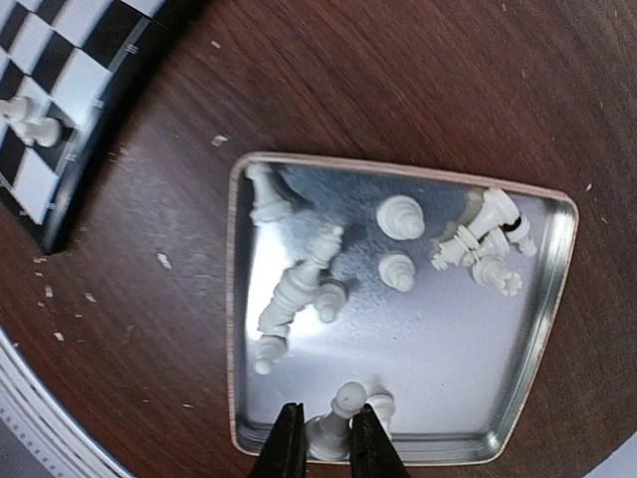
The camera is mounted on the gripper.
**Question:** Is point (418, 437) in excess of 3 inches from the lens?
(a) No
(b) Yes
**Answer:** b

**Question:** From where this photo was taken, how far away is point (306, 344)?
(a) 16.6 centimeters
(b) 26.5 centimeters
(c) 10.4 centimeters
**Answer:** a

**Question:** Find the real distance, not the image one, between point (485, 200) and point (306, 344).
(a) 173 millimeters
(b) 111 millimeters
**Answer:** b

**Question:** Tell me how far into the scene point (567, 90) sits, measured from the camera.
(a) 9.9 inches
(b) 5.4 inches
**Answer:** b

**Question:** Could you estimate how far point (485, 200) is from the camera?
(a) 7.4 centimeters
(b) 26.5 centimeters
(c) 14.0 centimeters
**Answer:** c

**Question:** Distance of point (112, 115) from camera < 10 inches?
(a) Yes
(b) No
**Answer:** a

